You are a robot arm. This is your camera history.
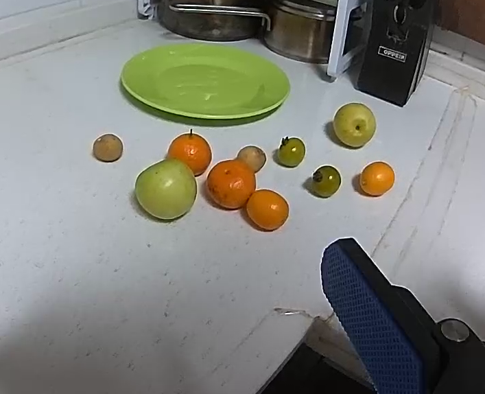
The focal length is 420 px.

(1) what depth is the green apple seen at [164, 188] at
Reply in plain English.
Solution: Somewhere near 32.5 cm.
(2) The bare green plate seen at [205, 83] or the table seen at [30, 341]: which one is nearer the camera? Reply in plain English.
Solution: I'd say the table.
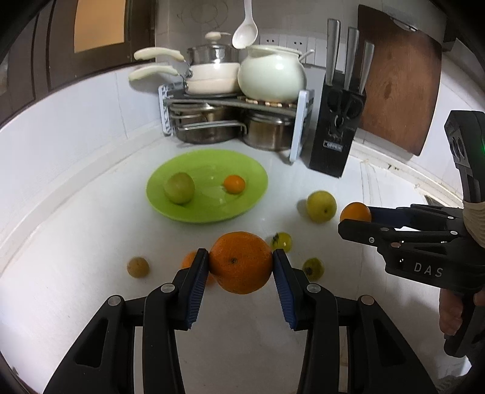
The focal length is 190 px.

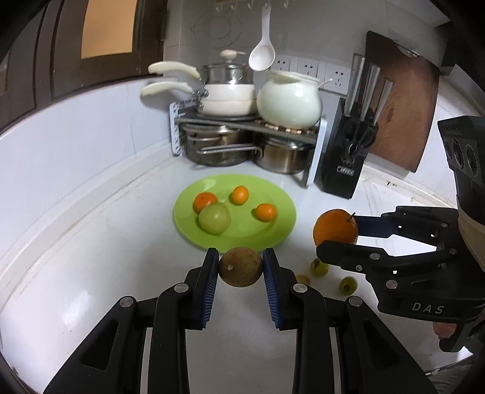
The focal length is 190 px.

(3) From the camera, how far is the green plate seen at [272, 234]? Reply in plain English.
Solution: Roughly 29.3 cm.
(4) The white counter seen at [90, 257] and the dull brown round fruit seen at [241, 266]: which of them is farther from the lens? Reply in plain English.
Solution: Looks like the white counter.
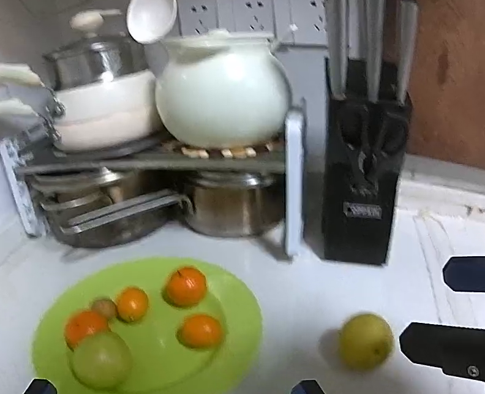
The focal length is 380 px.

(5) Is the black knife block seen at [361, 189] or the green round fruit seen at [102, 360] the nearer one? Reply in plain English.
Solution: The green round fruit is closer.
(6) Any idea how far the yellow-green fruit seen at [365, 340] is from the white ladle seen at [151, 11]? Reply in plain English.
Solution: Around 44.8 cm.
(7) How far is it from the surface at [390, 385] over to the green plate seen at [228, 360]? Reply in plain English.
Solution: ~14.6 cm
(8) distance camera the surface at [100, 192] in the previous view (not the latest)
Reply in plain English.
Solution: 33.4 cm, roughly.
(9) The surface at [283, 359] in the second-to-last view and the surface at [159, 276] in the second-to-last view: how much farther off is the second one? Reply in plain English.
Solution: About 7.8 cm.
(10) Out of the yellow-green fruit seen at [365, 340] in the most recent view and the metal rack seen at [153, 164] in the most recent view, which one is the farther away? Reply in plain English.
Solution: The metal rack, it's more distant.
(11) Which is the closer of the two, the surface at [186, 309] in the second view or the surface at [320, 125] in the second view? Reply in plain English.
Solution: The surface at [186, 309] in the second view is the nearer one.
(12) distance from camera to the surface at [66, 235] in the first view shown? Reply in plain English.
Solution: Depth: 31.7 cm.
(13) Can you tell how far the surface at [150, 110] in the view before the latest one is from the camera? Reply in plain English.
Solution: 40.7 cm or so.
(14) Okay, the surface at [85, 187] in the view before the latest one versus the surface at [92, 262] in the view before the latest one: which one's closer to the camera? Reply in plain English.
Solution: The surface at [92, 262] in the view before the latest one is nearer.
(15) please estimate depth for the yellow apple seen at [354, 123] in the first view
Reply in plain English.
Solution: 45.3 cm.
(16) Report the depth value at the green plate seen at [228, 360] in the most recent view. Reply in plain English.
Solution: 29.3 cm.
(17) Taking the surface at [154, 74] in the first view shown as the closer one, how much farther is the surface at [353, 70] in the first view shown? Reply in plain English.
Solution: 11.2 cm, approximately.
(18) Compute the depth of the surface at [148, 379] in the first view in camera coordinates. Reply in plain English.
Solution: Roughly 24.2 cm from the viewpoint.
